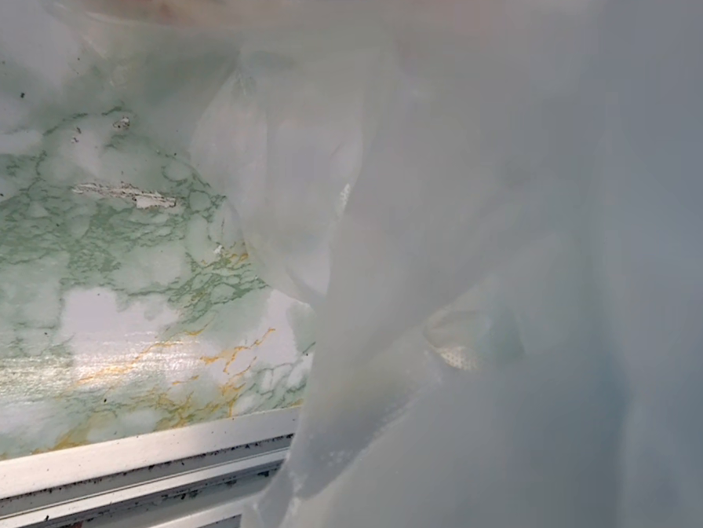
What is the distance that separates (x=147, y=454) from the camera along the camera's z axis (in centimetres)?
23.6

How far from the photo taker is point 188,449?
0.836 ft

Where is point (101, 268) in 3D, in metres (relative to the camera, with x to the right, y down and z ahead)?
(-0.104, 0.001, 0.203)

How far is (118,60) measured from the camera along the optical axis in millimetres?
194

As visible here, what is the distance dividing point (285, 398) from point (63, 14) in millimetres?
210

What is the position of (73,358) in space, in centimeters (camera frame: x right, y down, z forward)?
(-11.6, 3.7, 20.0)

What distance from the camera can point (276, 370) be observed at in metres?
0.291

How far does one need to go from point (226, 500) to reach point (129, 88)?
0.209 m

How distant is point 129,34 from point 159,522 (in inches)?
8.52

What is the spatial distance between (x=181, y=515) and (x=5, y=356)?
13.1 cm

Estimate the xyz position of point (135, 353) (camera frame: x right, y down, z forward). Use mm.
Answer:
(-97, 38, 222)

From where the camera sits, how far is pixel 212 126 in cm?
23.0

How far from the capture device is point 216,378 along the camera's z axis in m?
0.260

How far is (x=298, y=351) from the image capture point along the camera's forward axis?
301 mm

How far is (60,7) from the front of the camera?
175 mm

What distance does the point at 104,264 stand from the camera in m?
0.204
